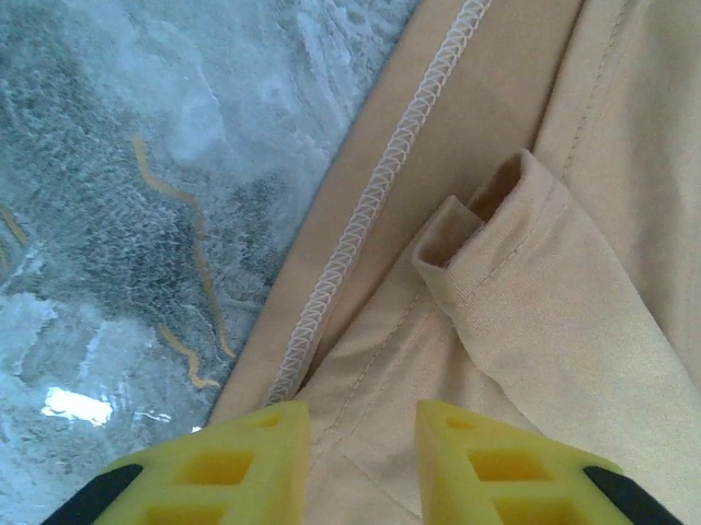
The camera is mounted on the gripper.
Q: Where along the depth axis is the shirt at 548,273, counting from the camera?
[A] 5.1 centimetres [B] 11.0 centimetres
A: [B] 11.0 centimetres
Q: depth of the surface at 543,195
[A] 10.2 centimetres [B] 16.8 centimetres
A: [A] 10.2 centimetres
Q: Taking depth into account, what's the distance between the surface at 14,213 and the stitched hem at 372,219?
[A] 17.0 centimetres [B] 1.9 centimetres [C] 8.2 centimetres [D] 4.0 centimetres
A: [C] 8.2 centimetres
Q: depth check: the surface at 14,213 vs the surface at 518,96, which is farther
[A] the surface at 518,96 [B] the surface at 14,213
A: [A] the surface at 518,96
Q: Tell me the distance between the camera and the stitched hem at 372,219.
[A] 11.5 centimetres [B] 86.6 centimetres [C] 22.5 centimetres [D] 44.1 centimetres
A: [A] 11.5 centimetres
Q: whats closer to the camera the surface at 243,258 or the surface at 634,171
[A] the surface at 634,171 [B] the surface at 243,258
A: [B] the surface at 243,258
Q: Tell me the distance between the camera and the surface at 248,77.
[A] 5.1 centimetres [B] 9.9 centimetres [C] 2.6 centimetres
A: [B] 9.9 centimetres
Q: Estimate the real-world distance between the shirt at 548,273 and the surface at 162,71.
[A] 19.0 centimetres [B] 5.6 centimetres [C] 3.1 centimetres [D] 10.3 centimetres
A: [D] 10.3 centimetres
